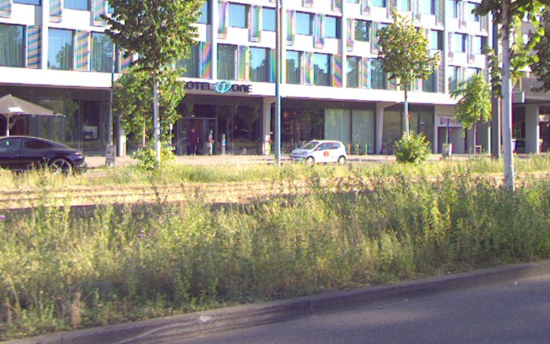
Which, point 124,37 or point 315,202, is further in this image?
point 124,37

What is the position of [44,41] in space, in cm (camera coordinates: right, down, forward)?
(-1348, -735, 3586)

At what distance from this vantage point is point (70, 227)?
7.79 metres

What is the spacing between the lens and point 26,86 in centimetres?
3755

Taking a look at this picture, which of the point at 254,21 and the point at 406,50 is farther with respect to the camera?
the point at 254,21

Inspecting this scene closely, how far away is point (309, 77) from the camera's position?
47.5 metres

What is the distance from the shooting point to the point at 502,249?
23.4 ft

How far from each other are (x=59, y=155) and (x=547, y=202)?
14468 millimetres

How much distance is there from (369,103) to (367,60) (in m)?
4.42

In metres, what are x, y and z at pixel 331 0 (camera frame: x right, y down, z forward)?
(4.27, -12.64, 48.44)

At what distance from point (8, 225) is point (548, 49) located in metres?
26.8

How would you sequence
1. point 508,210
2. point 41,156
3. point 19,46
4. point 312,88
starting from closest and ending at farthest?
point 508,210 → point 41,156 → point 19,46 → point 312,88

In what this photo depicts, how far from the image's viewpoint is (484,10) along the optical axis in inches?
361

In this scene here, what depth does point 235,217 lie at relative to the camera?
785 centimetres

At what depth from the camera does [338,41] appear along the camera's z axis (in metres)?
49.0

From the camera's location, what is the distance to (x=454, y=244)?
23.7ft

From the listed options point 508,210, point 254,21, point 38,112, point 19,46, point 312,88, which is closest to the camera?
point 508,210

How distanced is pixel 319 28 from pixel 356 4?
4236 millimetres

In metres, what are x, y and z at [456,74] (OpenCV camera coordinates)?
(15.74, -8.27, 57.10)

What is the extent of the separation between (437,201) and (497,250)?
57.8 inches

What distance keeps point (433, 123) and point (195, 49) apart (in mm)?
26028

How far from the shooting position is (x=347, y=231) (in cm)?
665

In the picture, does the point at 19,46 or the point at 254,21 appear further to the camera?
the point at 254,21
